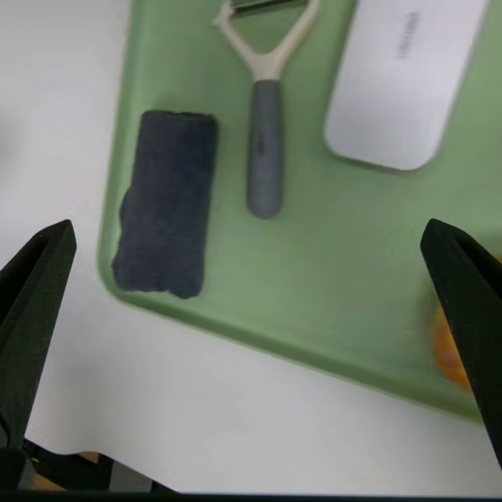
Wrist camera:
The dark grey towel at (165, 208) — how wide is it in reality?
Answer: Roughly 56 mm.
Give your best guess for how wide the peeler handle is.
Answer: 22 mm wide.
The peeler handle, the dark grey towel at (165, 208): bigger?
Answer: The dark grey towel is the larger one.
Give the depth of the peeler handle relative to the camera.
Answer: Roughly 281 mm.
